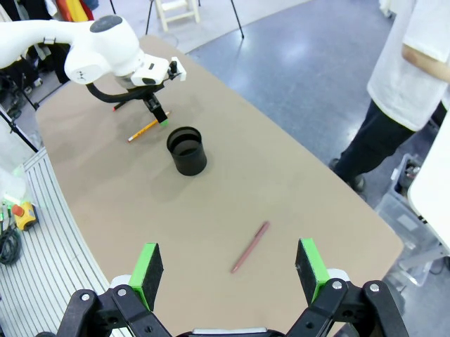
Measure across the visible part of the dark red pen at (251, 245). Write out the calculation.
Real size ~ 14.2 cm
Endpoints: (232, 273), (268, 221)
Apparent size = sqrt((268 - 232)**2 + (273 - 221)**2) = 63 px
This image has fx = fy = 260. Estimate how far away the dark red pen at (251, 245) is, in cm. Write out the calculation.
Distance = focal length * real size / apparent size = 260 * 14.2 / 63 = 58.6 cm
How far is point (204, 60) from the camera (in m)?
2.269
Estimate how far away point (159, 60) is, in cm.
54.9
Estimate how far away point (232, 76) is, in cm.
214.0
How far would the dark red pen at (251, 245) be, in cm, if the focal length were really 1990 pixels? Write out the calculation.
Distance = focal length * real size / apparent size = 1990 * 14.2 / 63 = 448.5 cm
